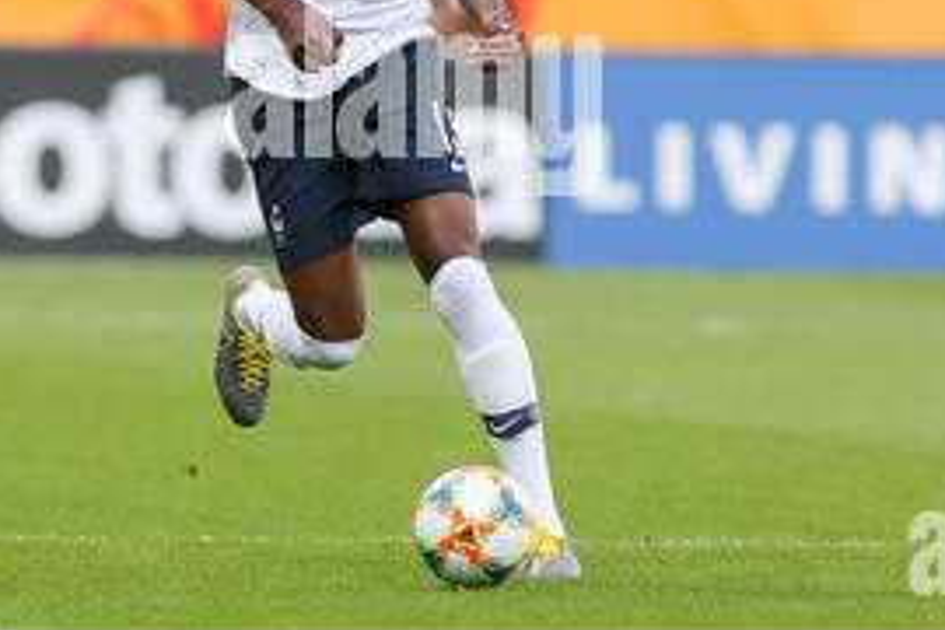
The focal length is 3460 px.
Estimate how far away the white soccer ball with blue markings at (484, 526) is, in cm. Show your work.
Edge pixels: (413, 526), (540, 526)
Physical size ≈ 28.8 cm
Size in pixels = 540 - 413 = 127 px
Distance from the camera = focal length * physical size / size in pixels = 3460 * 28.8 / 127 = 784.6 cm
